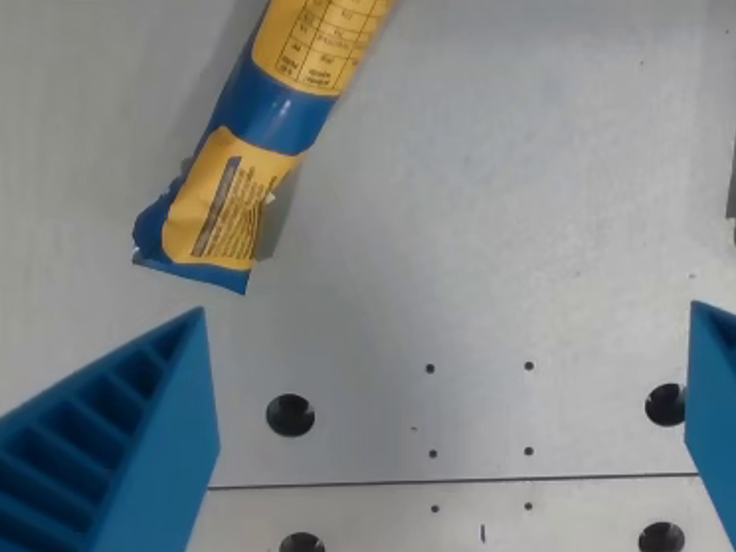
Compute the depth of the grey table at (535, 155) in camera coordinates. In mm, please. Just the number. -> 404
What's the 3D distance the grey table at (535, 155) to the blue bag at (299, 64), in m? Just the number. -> 0.091
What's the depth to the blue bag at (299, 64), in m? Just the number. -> 0.358
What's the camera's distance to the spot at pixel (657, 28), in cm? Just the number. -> 38.4
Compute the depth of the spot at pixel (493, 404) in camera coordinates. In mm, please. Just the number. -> 444
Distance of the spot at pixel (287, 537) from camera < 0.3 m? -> No
